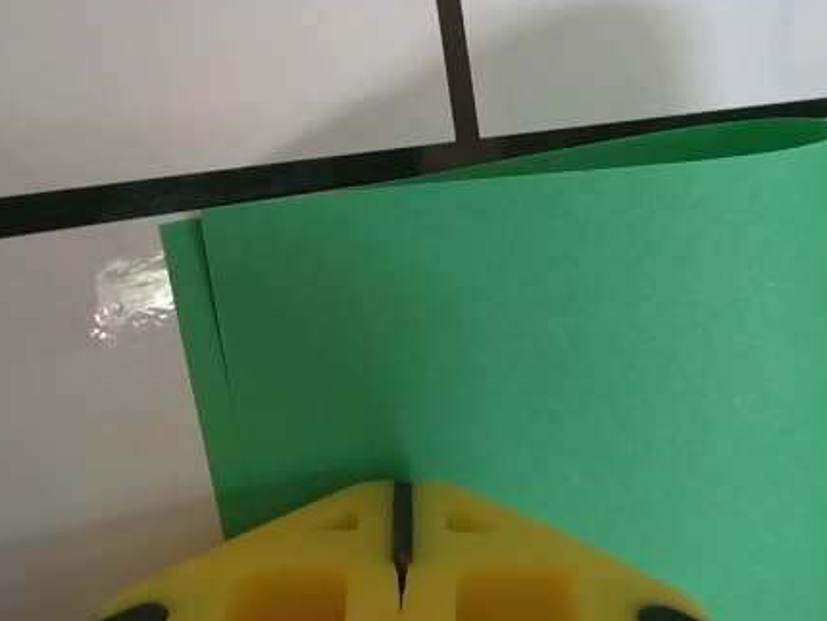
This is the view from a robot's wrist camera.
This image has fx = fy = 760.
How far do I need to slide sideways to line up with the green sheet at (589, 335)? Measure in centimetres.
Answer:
Right by 2.4 cm
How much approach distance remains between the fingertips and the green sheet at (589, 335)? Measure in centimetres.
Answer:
Approx. 1.3 cm
